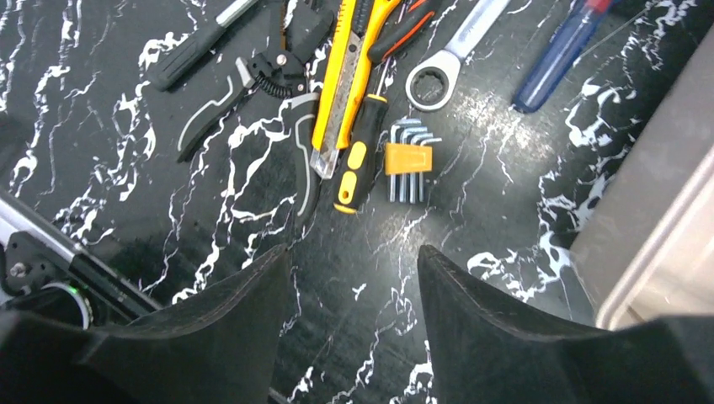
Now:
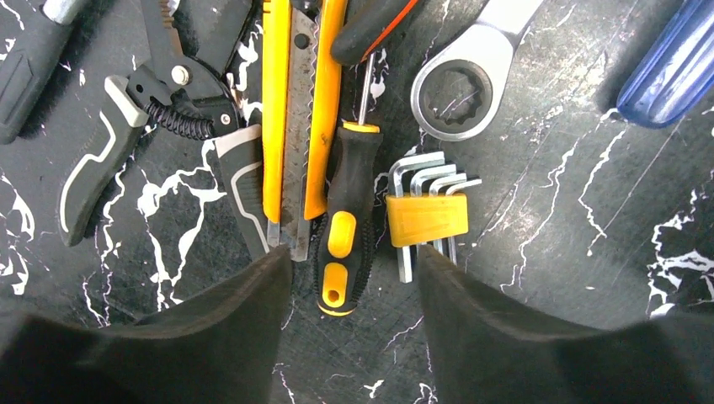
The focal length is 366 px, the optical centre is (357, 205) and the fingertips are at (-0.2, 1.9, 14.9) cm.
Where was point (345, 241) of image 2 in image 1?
[358, 158]
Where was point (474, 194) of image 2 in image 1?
[436, 148]
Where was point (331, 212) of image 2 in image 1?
[352, 143]
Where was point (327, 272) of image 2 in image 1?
[344, 178]
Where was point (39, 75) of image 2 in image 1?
[199, 52]
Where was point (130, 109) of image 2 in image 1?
[246, 76]
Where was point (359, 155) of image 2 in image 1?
[374, 110]
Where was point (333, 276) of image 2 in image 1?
[348, 181]
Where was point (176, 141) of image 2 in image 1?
[265, 101]
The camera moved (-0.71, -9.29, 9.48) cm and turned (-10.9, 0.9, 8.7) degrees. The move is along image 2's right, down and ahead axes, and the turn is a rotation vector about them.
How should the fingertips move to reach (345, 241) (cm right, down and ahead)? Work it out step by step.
Match in image 1: (358, 158)
Lens distortion: small
With the camera's turn undone = (358, 158) rotated by (10.9, -0.9, -8.7) degrees = (339, 86)
Parallax in y = 86 − 241 = -155 px
Pixels from centre = 86 − 205 = -119 px
Depth = (focal length × move down − pixels from centre × move ahead) ÷ parallax = (366 × (-9.29) − (-119) × 9.48) ÷ (-155) = (-3400.14 − (-1128.12)) ÷ (-155) = -2272.02 ÷ (-155) = 14.7 cm
Right of the camera = (x − centre x) × depth ÷ focal length = (345 − 357) × 14.7 ÷ 366 = -0.5 cm
Down from the camera = (y − centre y) × depth ÷ focal length = (241 − 205) × 14.7 ÷ 366 = 1.4 cm
Offset = (right, down, depth) − fingertips = (-0.5, 1.4, 14.7) − (-0.2, 1.9, 14.9) = (-0.3, -0.5, -0.2) cm
Between the fingers? yes
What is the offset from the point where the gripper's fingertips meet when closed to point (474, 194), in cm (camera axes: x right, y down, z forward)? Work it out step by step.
Match in image 1: (436, 148)
Lens distortion: small
With the camera's turn undone = (436, 148) rotated by (10.9, -0.9, -8.7) degrees = (419, 62)
Parallax in y = 62 − 194 = -132 px
Pixels from centre = 62 − 205 = -143 px
Depth = (focal length × move down − pixels from centre × move ahead) ÷ parallax = (366 × (-9.29) − (-143) × 9.48) ÷ (-132) = (-3400.14 − (-1355.64)) ÷ (-132) = -2044.5 ÷ (-132) = 15.5 cm
Right of the camera = (x − centre x) × depth ÷ focal length = (474 − 357) × 15.5 ÷ 366 = 5.0 cm
Down from the camera = (y − centre y) × depth ÷ focal length = (194 − 205) × 15.5 ÷ 366 = -0.5 cm
Offset = (right, down, depth) − fingertips = (5.0, -0.5, 15.5) − (-0.2, 1.9, 14.9) = (5.2, -2.4, 0.6) cm
Between the fingers? no
